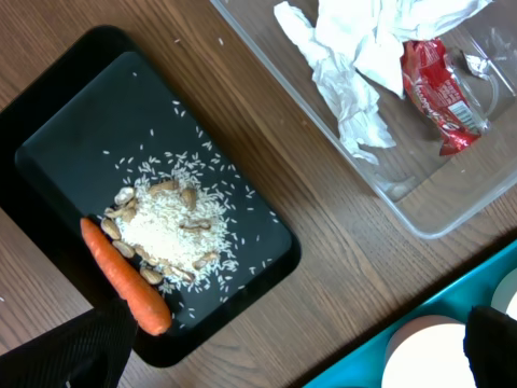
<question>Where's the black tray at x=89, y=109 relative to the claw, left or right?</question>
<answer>Left.</answer>
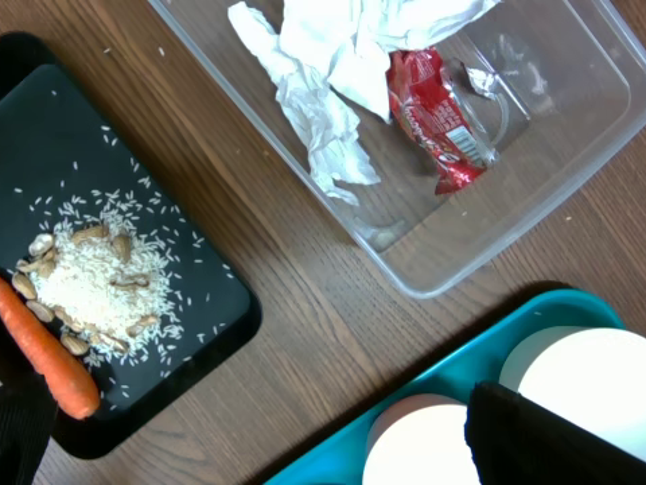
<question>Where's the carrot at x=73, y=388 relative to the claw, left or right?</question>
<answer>Left.</answer>
